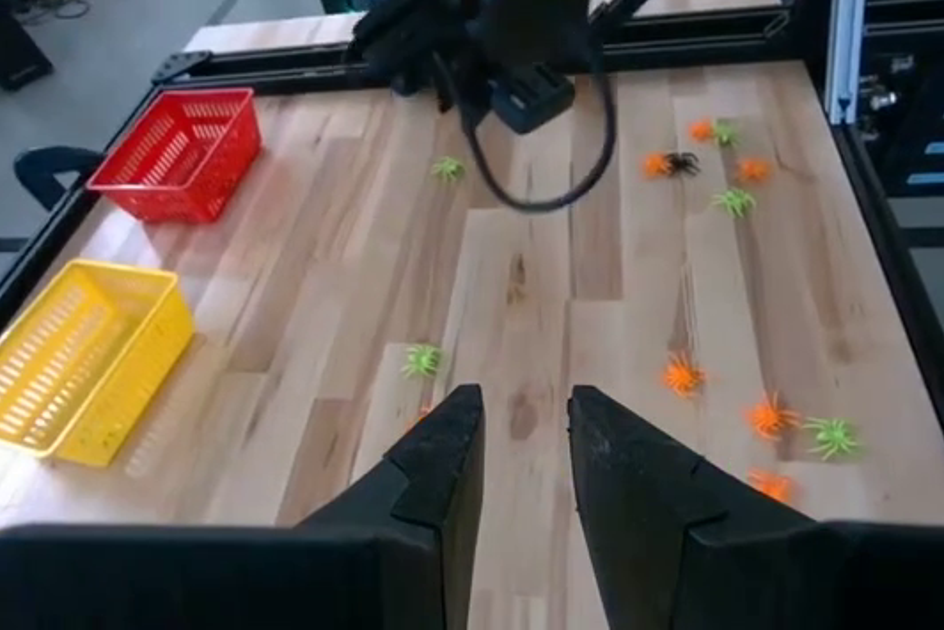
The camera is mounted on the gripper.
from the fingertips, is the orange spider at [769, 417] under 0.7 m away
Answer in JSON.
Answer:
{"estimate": true}
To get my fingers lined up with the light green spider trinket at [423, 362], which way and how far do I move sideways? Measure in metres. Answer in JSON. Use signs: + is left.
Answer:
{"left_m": 0.05}
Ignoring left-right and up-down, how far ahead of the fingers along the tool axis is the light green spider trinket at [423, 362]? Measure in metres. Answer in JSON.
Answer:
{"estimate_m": 0.29}
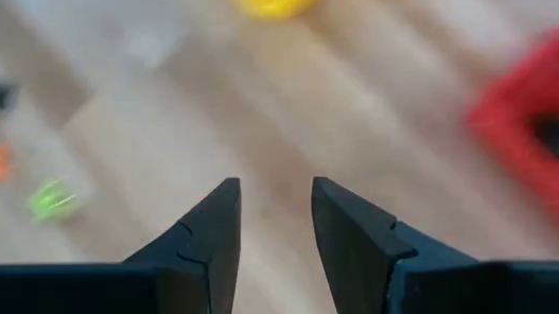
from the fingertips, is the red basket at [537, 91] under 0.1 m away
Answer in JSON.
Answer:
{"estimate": false}
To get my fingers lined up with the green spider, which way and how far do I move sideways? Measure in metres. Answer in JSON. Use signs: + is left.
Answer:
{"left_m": 0.15}
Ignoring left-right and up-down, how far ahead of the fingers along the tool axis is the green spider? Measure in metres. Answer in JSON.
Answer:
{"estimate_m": 0.11}
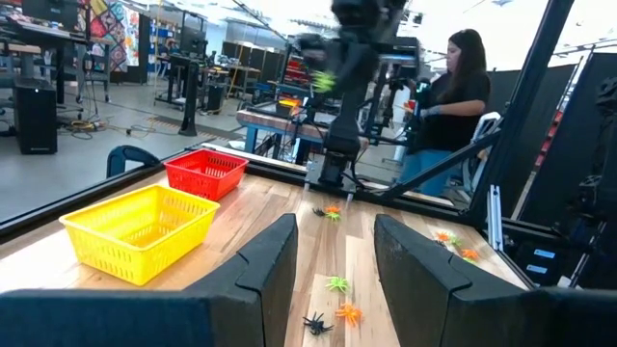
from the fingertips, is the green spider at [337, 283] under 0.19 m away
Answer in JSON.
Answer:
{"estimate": false}
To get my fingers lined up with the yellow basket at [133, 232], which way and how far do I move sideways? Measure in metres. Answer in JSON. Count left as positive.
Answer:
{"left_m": 0.25}
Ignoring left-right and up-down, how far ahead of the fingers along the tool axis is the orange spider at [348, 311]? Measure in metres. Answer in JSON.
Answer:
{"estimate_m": 0.20}
